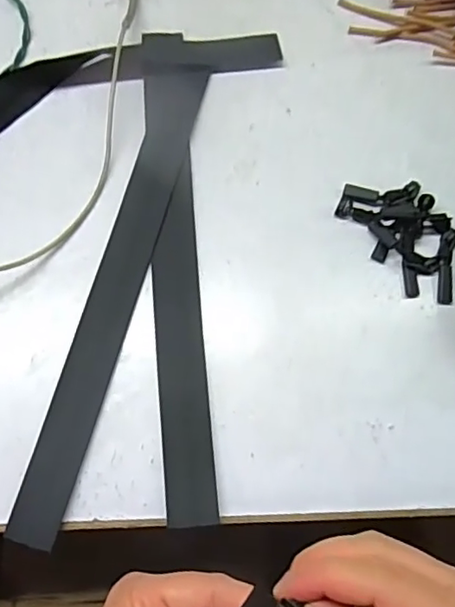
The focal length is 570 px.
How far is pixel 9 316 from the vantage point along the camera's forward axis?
369 millimetres

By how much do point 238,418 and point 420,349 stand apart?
12.7 centimetres

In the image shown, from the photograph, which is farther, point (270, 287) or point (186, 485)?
point (270, 287)

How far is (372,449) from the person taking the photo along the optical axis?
13.79 inches

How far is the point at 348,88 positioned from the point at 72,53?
20.5cm

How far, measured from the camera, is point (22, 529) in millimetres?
320

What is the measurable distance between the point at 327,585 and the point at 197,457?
129mm

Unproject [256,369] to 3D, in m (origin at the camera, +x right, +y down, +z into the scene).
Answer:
(0.018, 0.043, 0.364)

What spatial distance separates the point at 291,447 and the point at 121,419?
0.107m

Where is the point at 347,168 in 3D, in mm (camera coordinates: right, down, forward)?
(83, -93, 412)

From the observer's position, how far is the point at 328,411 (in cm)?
35.8

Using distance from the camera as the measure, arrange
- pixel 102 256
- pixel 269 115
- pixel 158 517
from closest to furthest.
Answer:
pixel 158 517
pixel 102 256
pixel 269 115

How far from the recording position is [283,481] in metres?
0.340

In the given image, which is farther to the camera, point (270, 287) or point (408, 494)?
point (270, 287)

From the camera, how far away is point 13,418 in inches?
13.52

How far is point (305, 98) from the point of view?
432 millimetres

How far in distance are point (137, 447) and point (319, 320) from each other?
142mm

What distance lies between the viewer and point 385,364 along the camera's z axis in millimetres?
369

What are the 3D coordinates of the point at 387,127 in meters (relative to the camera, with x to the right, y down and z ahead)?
(0.114, -0.124, 0.426)

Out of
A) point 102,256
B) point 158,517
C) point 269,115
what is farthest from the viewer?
point 269,115

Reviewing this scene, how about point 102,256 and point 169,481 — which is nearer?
point 169,481

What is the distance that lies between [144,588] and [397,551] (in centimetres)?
11.0

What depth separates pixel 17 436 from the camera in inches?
13.37
